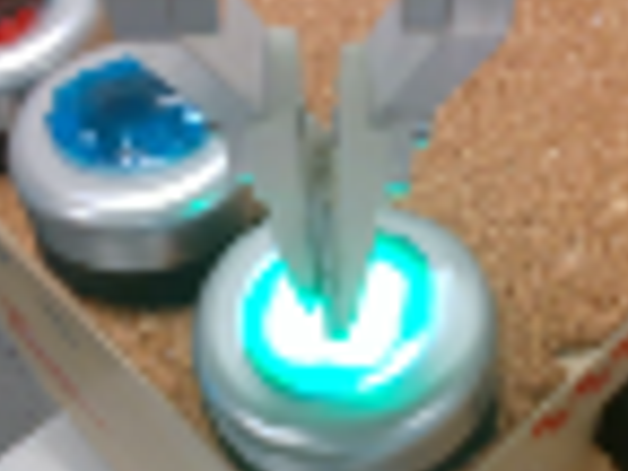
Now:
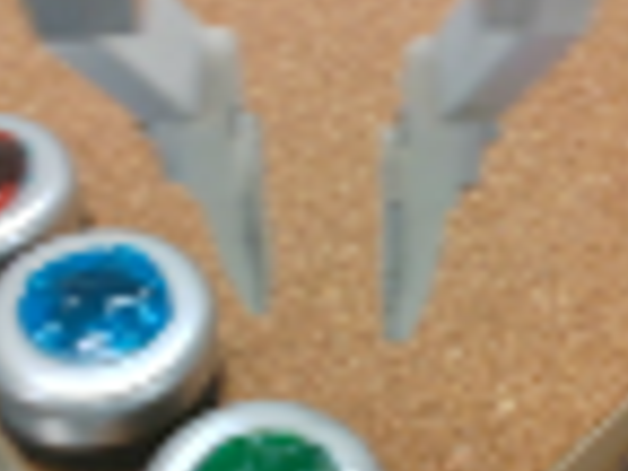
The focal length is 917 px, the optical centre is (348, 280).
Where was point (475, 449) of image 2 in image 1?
[586, 253]
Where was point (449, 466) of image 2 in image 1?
[557, 274]
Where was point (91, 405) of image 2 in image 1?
[139, 219]
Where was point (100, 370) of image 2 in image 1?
[147, 178]
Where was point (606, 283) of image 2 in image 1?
out of view
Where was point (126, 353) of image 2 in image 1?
[172, 161]
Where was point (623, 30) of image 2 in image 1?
out of view
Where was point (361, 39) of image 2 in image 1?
out of view
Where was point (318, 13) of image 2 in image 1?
out of view
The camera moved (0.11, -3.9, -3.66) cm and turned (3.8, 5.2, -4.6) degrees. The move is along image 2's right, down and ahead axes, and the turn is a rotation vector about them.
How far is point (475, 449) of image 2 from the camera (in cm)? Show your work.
Same point in image 1: (586, 253)
Lens distortion: small
Without the rotation = (586, 253) rotated by (-3.8, -5.2, 4.6) degrees = (498, 329)
Disparity in y = 329 - 449 = -120 px
Pixels from centre = 329 - 280 = 49 px
Depth = (focal length · move down - pixels from centre · move ahead) / disparity = (917 · (-3.9) - 49 · (-3.66)) / (-120) = (-3576.3 - (-179.34)) / (-120) = -3396.96 / (-120) = 28.3 cm
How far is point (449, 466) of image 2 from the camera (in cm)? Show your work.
Same point in image 1: (557, 274)
Lens distortion: small
Without the rotation = (557, 274) rotated by (-3.8, -5.2, 4.6) degrees = (469, 348)
Disparity in y = 348 - 466 = -118 px
Pixels from centre = 348 - 280 = 68 px
Depth = (focal length · move down - pixels from centre · move ahead) / disparity = (917 · (-3.9) - 68 · (-3.66)) / (-118) = (-3576.3 - (-248.88)) / (-118) = -3327.42 / (-118) = 28.2 cm
